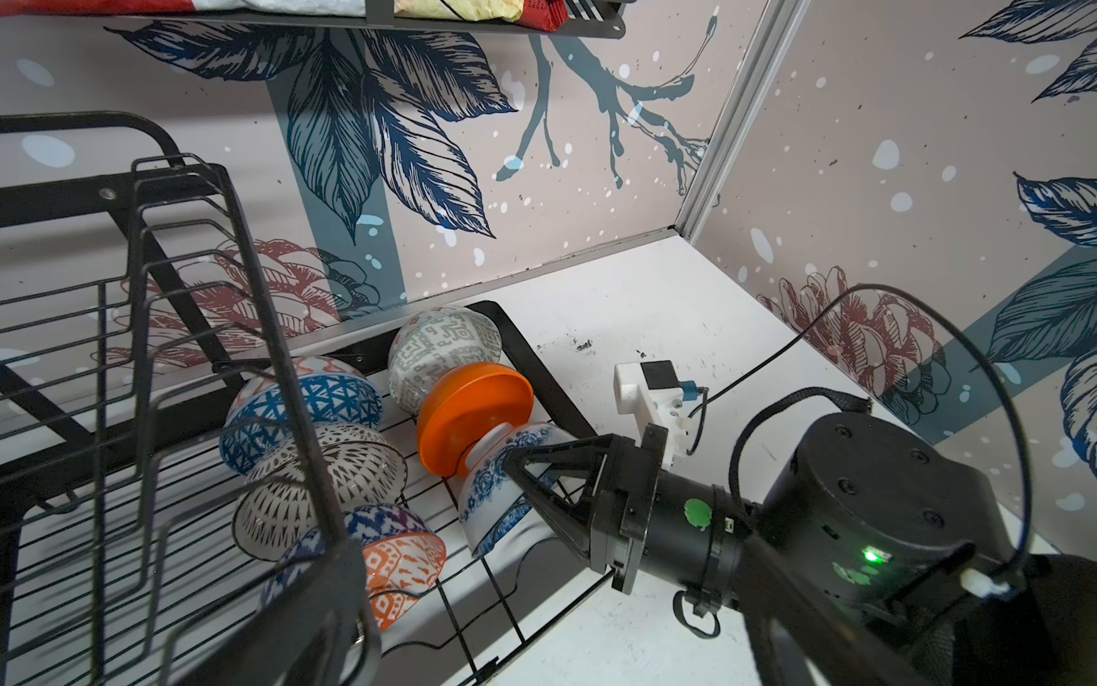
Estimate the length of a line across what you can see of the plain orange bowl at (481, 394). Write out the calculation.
Physical size ≈ 10.5 cm
Edges: (419, 454), (516, 372)
Size in the image = √((516 − 419)² + (454 − 372)²) = 127 px
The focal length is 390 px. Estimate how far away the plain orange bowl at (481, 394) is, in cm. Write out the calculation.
Depth = focal length × physical size / size in the image = 390 × 10.5 / 127 = 32.2 cm
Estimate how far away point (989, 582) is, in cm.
13.9
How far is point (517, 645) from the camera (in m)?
0.303
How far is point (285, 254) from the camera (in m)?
0.427
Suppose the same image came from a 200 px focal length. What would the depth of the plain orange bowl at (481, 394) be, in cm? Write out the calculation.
Depth = focal length × physical size / size in the image = 200 × 10.5 / 127 = 16.5 cm
